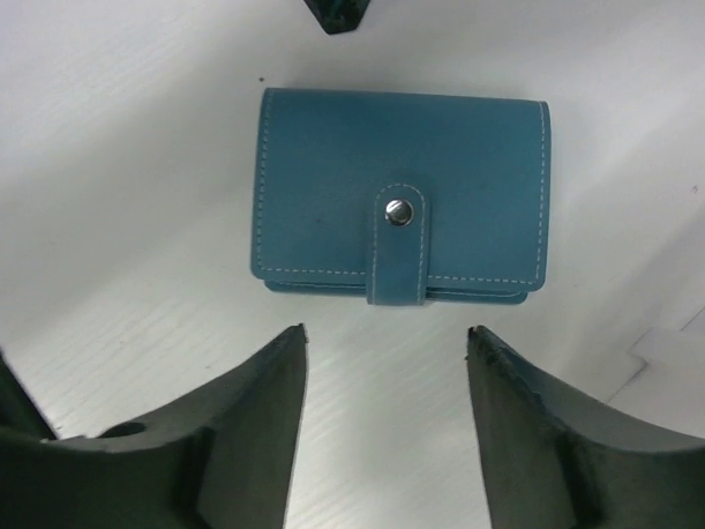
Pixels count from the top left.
Gripper pointing at the card holder located at (402, 178) with under 0.033 m of offset from its axis?
Yes
How far must the end effector move forward until its tips are level with the card holder located at (402, 178)?
The gripper's remaining advance to be level with the card holder located at (402, 178) is 0.054 m.
